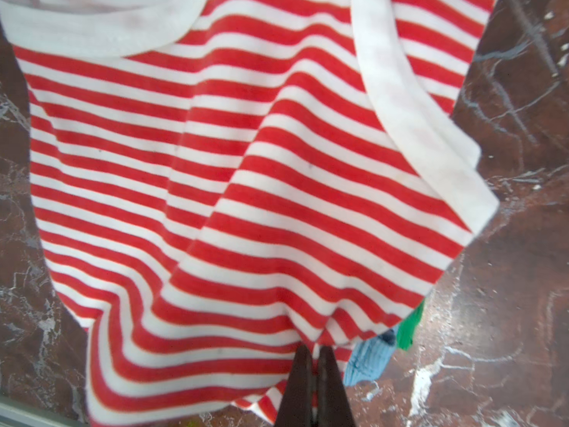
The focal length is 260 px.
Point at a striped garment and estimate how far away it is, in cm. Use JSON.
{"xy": [321, 220], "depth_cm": 10.3}
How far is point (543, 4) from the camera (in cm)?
12.0
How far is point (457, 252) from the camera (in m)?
0.10
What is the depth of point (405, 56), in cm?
10.0
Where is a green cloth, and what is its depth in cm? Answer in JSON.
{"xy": [406, 338], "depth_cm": 13.7}
